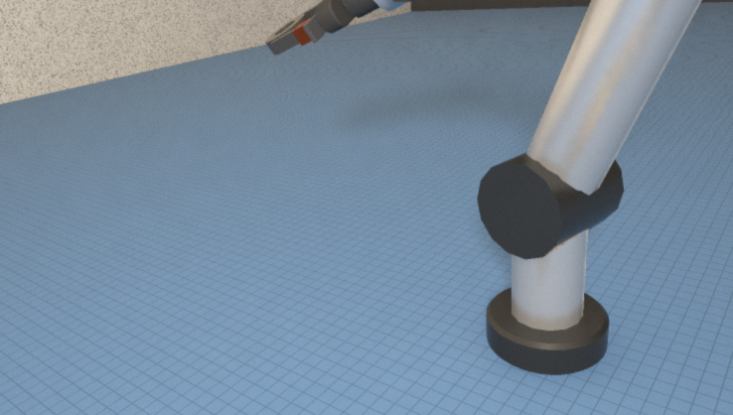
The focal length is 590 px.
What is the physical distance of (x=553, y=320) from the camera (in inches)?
21.44

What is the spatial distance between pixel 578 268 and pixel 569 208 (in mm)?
79

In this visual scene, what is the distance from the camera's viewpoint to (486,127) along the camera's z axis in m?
1.307

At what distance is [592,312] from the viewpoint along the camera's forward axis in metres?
0.570

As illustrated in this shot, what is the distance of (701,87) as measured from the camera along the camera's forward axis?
145.3 cm

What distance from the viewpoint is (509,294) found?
61.2 centimetres

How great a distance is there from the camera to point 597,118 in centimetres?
44.2

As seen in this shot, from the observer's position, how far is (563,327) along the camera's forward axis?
0.548 m

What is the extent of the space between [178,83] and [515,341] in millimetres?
1957

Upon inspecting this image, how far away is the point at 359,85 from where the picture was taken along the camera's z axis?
1.865m

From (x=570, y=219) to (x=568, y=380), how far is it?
0.158 meters

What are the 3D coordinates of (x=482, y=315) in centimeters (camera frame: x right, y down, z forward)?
(12.6, 11.7, 64.3)

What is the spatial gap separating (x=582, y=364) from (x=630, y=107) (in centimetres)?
23.9

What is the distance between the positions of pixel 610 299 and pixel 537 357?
6.40 inches

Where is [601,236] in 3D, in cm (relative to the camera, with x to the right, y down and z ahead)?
(31.1, 3.9, 78.5)

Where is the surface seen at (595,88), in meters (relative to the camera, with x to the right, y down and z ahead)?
(0.167, -0.086, 0.431)

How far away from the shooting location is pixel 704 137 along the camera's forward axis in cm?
111.3

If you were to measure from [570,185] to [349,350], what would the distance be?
10.89 inches
